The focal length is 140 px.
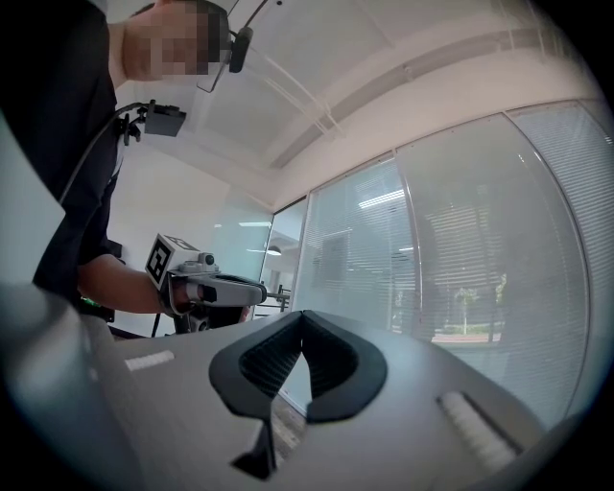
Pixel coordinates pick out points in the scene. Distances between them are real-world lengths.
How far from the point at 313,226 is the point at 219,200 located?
1.32 metres

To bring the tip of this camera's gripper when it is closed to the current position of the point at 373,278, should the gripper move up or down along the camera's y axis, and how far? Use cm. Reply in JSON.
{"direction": "down", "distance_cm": 19.1}

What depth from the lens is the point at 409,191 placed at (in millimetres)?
829

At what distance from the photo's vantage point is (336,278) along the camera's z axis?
1085 millimetres

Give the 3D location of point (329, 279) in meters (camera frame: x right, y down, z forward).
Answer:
(0.197, 0.310, 1.127)

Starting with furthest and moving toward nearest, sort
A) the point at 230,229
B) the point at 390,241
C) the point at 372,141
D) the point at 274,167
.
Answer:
the point at 274,167, the point at 230,229, the point at 372,141, the point at 390,241

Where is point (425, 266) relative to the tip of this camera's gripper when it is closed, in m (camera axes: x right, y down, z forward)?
(0.656, 0.084, 0.538)

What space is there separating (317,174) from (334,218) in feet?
2.54

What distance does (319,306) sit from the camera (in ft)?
3.62

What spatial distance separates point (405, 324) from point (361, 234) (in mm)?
662

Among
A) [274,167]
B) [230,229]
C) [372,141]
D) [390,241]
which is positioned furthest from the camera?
[274,167]

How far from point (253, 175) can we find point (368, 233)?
7.612ft

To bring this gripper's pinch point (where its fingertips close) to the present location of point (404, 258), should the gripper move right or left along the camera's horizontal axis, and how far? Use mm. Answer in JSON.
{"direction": "right", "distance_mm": 594}

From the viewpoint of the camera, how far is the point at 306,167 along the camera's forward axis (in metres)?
2.00

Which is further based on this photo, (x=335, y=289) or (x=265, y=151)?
(x=265, y=151)

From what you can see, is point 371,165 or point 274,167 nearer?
point 371,165

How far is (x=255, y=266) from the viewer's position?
6.678 ft

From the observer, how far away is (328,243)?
4.144 feet

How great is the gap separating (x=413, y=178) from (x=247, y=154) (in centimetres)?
263.1

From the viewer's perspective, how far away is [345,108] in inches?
61.35

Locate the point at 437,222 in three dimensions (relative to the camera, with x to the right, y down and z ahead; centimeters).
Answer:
(75.4, -10.6, 65.0)

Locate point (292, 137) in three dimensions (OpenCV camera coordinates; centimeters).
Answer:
(-20.5, -167.1, 206.0)

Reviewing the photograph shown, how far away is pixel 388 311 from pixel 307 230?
1.06m

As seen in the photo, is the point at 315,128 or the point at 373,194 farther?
the point at 315,128

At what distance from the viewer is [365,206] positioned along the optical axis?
1.08m

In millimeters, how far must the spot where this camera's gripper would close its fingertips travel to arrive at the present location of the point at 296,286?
1323

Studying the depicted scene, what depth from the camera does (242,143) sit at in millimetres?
2129
